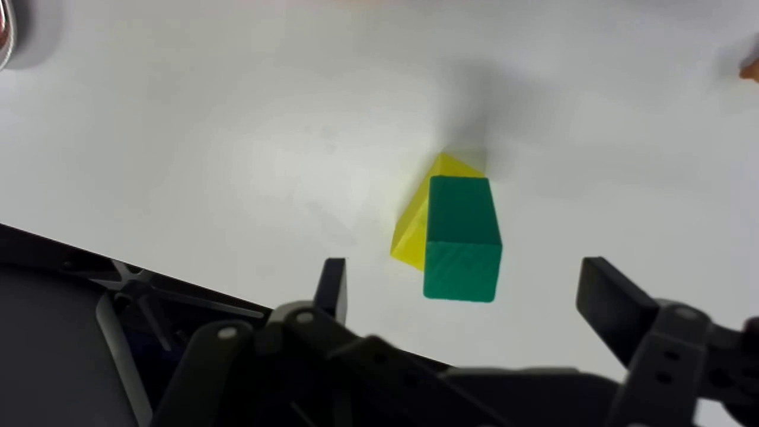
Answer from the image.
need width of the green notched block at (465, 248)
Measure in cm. 2.9 cm.
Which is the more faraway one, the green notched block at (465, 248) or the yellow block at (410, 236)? The yellow block.
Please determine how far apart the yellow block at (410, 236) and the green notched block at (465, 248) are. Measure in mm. 73 mm.
